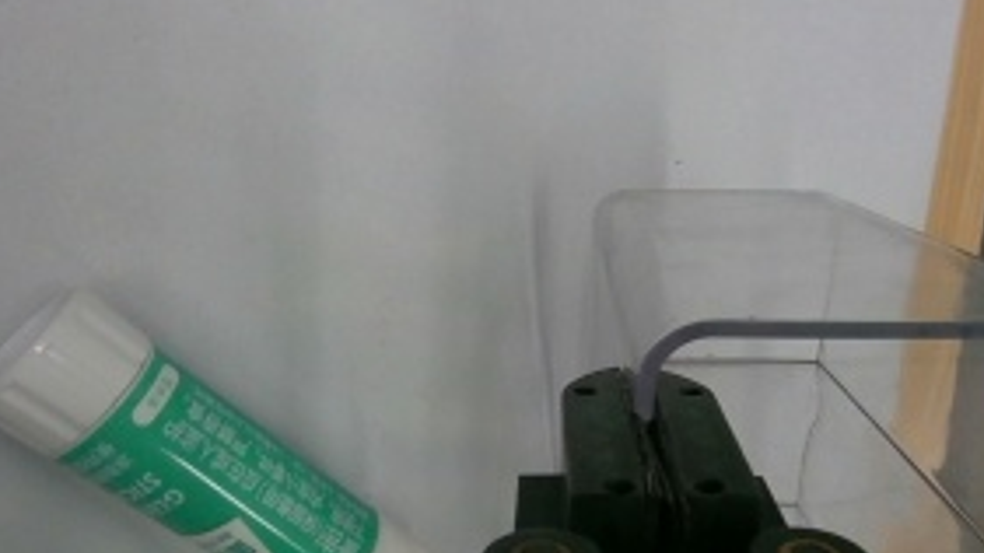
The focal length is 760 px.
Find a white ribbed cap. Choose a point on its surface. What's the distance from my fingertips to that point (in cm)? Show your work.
Where the fingertips would meet: pixel (626, 428), depth ≈ 11.2 cm
White ribbed cap: pixel (50, 386), depth ≈ 11.5 cm
Forward = object depth - fingertip depth = 11.5 - 11.2 = 0.3 cm
Right of the fingertips ≈ -8.7 cm
Down from the fingertips ≈ -0.6 cm
Total distance = sqrt(forward^2 + right^2 + down^2) = sqrt(0.3^2 + (-8.7)^2 + (-0.6)^2) = 8.7 cm
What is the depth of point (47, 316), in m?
0.122
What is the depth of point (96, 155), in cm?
13.3
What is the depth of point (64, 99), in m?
0.128
